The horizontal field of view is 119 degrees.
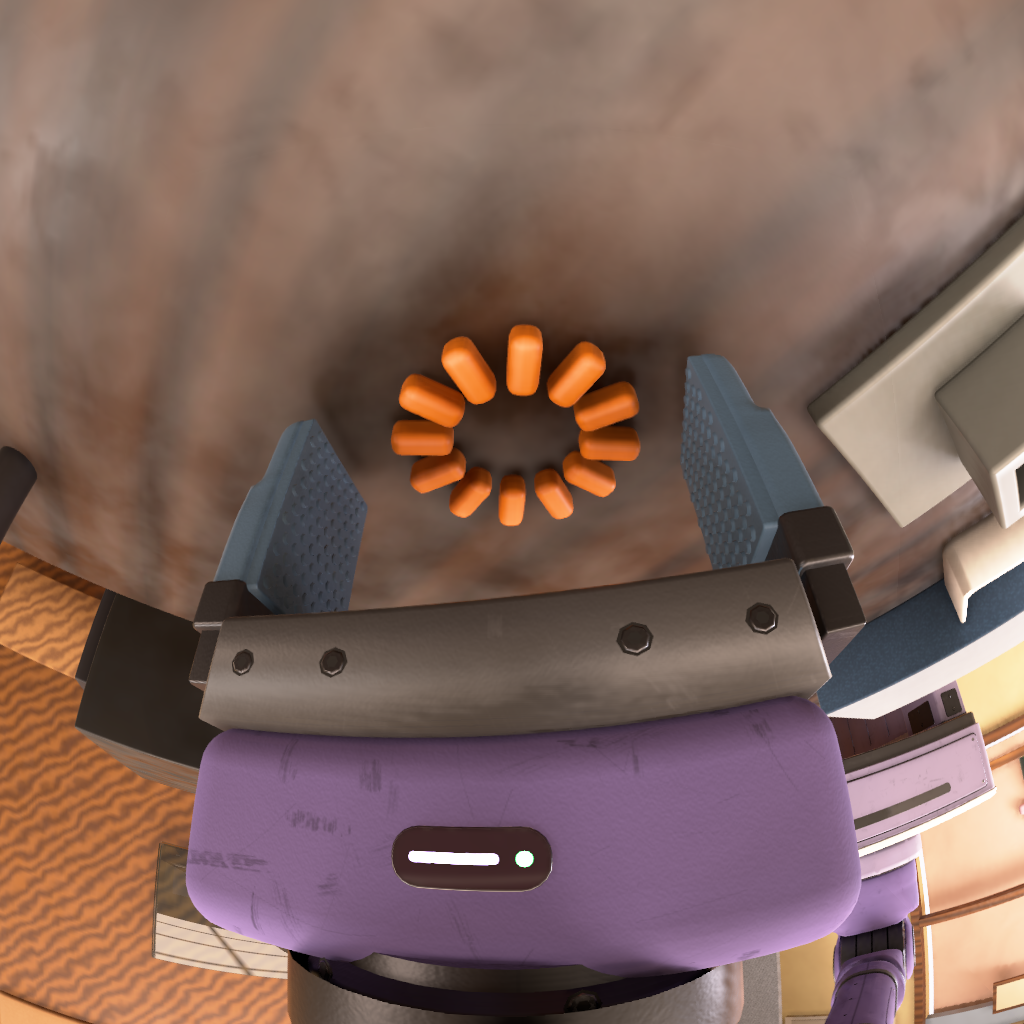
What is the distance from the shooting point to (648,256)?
101mm

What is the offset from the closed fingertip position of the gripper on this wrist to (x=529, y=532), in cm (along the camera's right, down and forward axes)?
(0.8, 2.7, 5.3)

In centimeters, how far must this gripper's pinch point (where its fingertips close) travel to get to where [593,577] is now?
10.0

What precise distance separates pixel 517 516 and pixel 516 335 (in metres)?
0.065

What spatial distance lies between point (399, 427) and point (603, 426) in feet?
0.185

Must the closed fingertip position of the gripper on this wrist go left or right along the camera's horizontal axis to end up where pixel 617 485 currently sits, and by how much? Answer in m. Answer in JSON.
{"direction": "right", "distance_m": 0.037}

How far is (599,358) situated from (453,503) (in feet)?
0.219

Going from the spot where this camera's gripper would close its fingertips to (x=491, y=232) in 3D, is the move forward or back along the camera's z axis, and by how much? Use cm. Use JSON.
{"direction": "back", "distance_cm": 3.3}

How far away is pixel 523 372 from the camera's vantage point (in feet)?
0.380

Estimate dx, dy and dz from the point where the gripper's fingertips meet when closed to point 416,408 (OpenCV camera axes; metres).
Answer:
(-0.023, -0.007, -0.006)

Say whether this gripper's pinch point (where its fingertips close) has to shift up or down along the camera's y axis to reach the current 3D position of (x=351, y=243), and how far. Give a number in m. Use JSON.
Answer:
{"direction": "up", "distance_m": 0.041}

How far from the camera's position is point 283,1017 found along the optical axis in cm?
65.2

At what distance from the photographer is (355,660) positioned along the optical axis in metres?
0.067

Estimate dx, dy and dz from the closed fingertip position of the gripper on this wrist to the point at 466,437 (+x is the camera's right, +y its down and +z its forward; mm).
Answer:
(-12, -3, 16)

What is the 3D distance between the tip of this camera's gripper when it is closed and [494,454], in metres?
0.022

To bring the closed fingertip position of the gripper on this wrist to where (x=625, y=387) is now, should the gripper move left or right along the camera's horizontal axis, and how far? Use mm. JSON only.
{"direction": "right", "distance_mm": 32}

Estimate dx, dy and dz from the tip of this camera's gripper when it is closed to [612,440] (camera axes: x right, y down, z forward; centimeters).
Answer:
(3.0, -0.1, 0.7)

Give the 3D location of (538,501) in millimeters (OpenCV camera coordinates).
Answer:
(9, -4, 169)

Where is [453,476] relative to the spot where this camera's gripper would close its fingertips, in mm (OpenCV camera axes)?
(-16, 9, 14)

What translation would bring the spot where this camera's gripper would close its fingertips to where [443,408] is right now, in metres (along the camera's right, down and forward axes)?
(-0.016, -0.007, -0.005)
